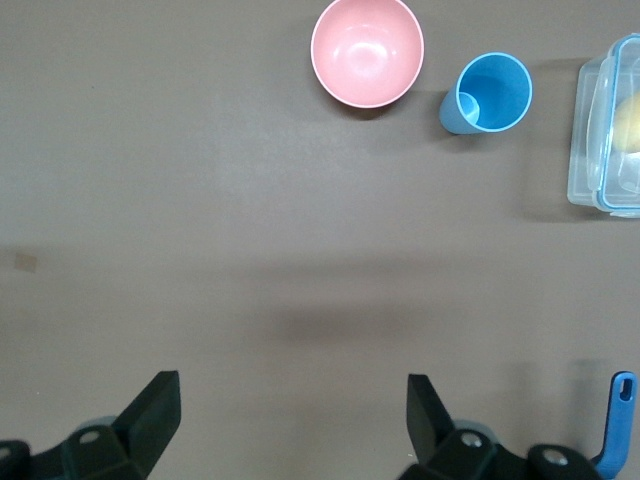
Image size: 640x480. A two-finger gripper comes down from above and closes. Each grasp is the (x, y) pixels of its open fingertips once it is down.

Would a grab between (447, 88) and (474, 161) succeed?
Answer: No

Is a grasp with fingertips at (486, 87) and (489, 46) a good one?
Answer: Yes

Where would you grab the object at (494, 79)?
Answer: [[464, 64], [501, 133]]

